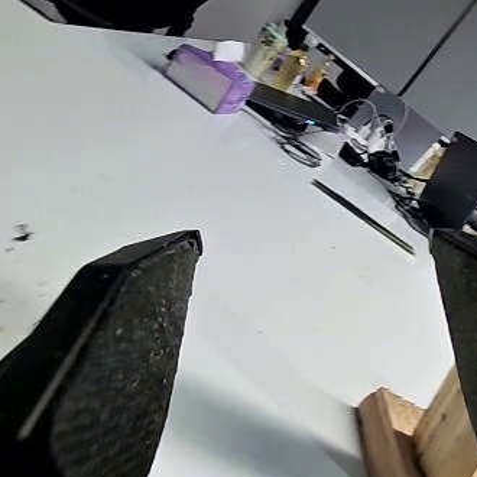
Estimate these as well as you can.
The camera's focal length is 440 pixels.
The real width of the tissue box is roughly 61 millimeters.
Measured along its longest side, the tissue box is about 119 millimeters.
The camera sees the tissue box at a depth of 614 millimeters.
